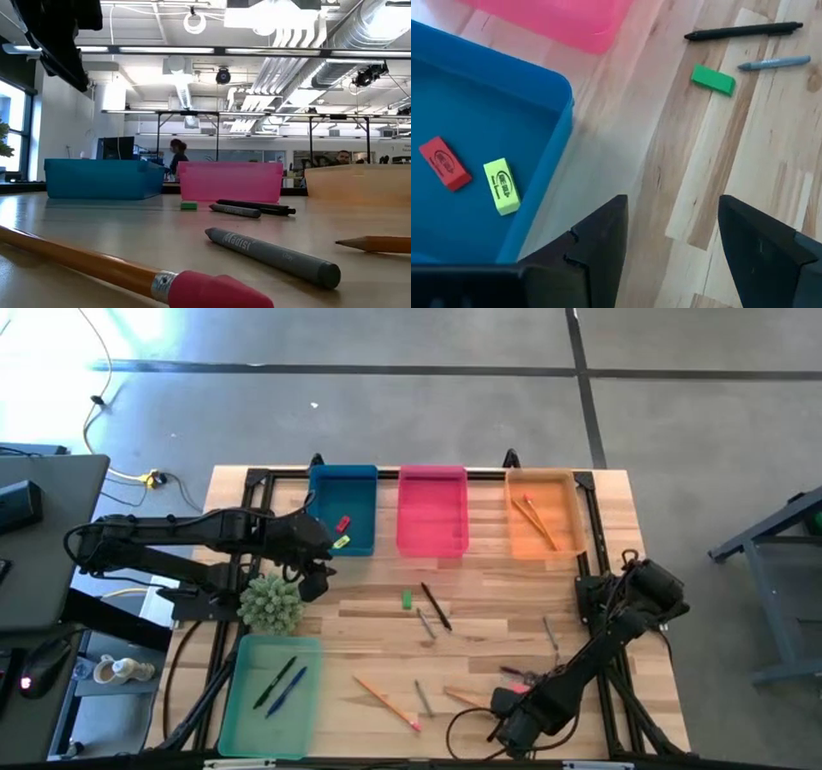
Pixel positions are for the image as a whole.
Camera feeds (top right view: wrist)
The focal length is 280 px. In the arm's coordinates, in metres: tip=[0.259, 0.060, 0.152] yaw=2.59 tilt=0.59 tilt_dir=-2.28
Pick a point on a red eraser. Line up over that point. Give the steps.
Red eraser: at (445, 162)
Going straight down, the gripper lands at: (646, 221)
Error right in the picture: about -0.182 m
Error up in the picture: about 0.051 m
Picture right, in the arm's axes = (cos(yaw), sin(yaw)) = (cos(2.59), sin(2.59)) = (-0.852, 0.524)
Picture up, in the arm's axes = (-sin(yaw), cos(yaw)) = (-0.524, -0.852)
Move = error right * picture right + error up * picture up = -0.182 * (-0.852, 0.524) + 0.051 * (-0.524, -0.852) = (0.128, -0.139) m
Goal = tip + move = (0.259, 0.060) + (0.128, -0.139) = (0.387, -0.079) m
Length of the move = sqrt(0.128^2 + (-0.139)^2) = 0.189 m
Already lined up (within 0.02 m)? 0.189 >= 0.02, so no
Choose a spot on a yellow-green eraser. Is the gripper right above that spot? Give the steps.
Yellow-green eraser: at (500, 185)
Going straight down, the gripper lands at: (646, 221)
Error right in the picture: about -0.133 m
Error up in the picture: about 0.031 m
Picture right, in the arm's axes = (cos(yaw), sin(yaw)) = (cos(2.59), sin(2.59)) = (-0.852, 0.524)
Picture up, in the arm's axes = (-sin(yaw), cos(yaw)) = (-0.524, -0.852)
Move = error right * picture right + error up * picture up = -0.133 * (-0.852, 0.524) + 0.031 * (-0.524, -0.852) = (0.097, -0.096) m
Goal = tip + move = (0.259, 0.060) + (0.097, -0.096) = (0.356, -0.036) m
Length of the move = sqrt(0.097^2 + (-0.096)^2) = 0.136 m
Lined up (within 0.02 m)? 0.136 >= 0.02, so no
